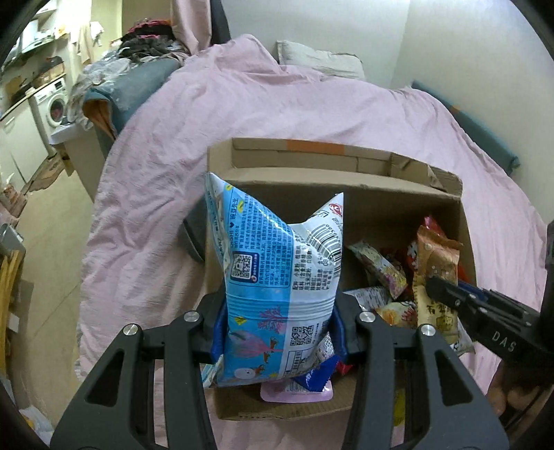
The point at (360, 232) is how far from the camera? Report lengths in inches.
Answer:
10.3
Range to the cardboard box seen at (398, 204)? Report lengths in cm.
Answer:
20.3
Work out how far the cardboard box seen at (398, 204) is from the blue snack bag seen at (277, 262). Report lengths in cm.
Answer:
18.3
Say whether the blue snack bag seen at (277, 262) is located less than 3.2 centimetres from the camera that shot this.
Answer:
No
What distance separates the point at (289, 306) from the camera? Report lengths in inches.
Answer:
3.0
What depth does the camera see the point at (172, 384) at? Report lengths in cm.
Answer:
4.2
